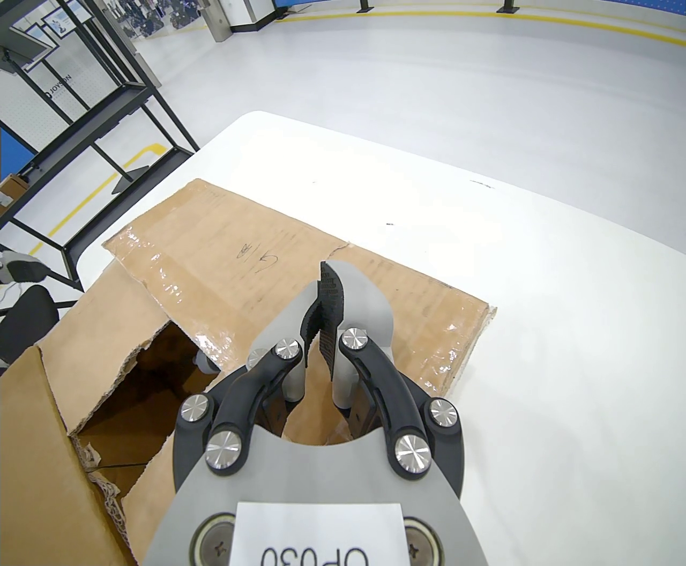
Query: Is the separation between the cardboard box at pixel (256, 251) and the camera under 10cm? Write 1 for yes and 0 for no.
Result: 0
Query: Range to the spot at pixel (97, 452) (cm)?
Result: Approx. 17.8cm.
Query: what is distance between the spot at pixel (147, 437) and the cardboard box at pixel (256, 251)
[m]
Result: Approx. 0.200m.
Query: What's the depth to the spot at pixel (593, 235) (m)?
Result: Approx. 0.283m.
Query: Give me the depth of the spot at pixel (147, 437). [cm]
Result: Approx. 23.4cm.
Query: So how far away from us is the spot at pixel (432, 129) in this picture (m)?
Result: Approx. 1.312m.
